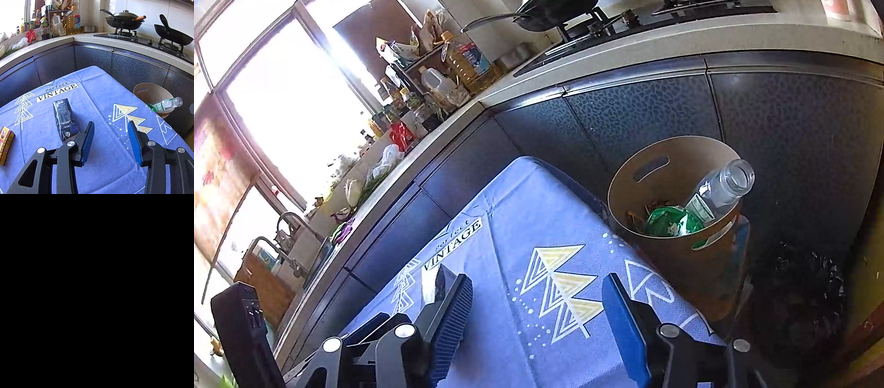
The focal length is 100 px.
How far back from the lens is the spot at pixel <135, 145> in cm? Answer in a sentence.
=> The depth is 8.0 centimetres.
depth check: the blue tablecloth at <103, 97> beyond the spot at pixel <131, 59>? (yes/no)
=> no
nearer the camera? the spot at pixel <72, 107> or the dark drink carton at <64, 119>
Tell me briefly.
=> Closer: the dark drink carton at <64, 119>
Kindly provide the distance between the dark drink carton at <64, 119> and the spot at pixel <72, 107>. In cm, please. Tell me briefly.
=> Roughly 9.5 centimetres in a straight line.
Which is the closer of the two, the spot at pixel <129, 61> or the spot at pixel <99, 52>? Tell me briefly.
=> Should be the spot at pixel <129, 61>.
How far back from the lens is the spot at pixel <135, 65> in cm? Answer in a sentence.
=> I'd say 59.3 centimetres.
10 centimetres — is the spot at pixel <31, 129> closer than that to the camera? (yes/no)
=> no
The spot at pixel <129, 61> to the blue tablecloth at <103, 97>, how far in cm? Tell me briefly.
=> About 38.6 centimetres.
